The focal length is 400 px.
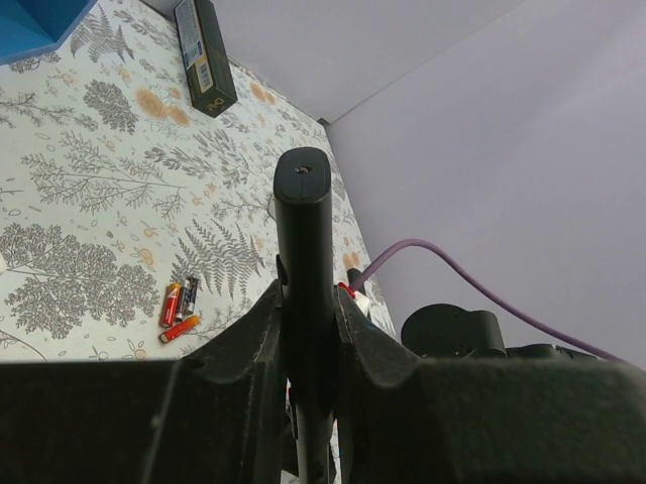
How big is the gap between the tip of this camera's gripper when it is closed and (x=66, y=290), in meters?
0.239

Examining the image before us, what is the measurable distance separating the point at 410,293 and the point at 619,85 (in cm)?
53.0

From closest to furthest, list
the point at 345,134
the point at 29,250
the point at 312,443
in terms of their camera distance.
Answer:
the point at 312,443
the point at 29,250
the point at 345,134

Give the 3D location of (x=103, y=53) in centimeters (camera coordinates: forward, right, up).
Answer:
(43.1, -23.3, 21.2)

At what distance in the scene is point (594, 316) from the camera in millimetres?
669

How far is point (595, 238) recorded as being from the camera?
67.8cm

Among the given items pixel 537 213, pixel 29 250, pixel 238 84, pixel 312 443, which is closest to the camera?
pixel 312 443

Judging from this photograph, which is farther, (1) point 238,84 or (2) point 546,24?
(2) point 546,24

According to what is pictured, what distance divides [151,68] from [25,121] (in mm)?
210

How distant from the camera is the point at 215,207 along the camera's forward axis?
0.486m

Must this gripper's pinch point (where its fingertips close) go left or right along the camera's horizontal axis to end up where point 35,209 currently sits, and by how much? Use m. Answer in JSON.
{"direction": "left", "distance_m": 0.215}

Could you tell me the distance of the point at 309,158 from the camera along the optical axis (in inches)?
3.81

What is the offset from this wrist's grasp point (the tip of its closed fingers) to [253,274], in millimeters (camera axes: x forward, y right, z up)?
(344, -75, -18)

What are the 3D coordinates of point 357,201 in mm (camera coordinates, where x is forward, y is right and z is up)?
(927, 100, 104)

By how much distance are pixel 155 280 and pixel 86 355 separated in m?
0.095

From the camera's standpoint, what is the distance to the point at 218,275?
442mm

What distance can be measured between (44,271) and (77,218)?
5.8 centimetres

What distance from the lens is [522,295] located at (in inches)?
28.69

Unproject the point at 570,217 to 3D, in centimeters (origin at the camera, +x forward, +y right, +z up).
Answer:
(70.0, 45.7, 5.1)

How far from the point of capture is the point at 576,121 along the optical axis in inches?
28.13

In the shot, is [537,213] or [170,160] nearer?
[170,160]

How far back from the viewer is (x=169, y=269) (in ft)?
1.270

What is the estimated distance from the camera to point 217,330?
1.339 feet

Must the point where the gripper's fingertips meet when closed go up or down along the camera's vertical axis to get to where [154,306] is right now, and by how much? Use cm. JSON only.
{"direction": "down", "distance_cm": 3.7}

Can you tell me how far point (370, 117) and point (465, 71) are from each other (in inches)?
8.85

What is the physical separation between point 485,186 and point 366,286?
1.019 feet
